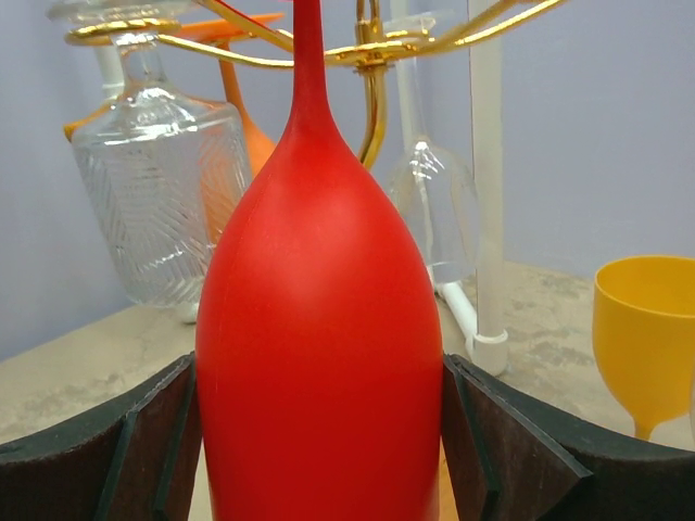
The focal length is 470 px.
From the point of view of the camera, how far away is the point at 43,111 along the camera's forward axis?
626 millimetres

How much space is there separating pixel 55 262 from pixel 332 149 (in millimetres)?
708

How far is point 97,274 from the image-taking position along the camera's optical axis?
717 millimetres

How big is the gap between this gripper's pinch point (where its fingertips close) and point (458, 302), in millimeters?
457

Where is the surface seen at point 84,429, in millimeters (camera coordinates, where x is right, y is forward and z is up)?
(-46, 79, -29)

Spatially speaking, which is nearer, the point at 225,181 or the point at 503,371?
the point at 225,181

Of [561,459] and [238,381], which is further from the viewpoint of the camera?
[238,381]

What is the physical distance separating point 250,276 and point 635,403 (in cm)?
30.7

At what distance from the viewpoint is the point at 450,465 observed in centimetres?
13.1

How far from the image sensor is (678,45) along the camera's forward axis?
50.7cm

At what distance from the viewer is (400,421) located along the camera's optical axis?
11.1 cm

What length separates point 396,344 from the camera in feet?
0.356

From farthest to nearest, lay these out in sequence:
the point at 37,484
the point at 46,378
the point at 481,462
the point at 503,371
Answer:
1. the point at 46,378
2. the point at 503,371
3. the point at 481,462
4. the point at 37,484

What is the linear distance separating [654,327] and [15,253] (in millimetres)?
736

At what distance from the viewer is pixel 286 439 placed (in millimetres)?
105

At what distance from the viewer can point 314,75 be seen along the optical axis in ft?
0.339

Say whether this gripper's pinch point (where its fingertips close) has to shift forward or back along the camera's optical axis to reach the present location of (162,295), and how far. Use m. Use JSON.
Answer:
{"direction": "forward", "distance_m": 0.043}

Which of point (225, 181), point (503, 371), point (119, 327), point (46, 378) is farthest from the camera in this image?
point (119, 327)

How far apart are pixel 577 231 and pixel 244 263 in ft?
2.090

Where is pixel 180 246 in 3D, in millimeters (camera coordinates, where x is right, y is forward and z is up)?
(-66, 185, 5)

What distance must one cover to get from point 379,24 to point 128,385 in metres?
0.497

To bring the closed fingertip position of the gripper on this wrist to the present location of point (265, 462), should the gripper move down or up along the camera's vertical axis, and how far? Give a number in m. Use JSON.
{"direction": "down", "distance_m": 0.018}

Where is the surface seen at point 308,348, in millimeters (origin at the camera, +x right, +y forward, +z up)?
(-8, 101, -19)

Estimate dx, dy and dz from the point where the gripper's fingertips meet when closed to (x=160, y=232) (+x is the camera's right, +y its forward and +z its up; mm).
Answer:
(-66, 34, 39)

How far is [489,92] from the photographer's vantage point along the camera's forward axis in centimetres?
37.8

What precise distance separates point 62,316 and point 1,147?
0.832 ft

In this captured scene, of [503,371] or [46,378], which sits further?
[46,378]
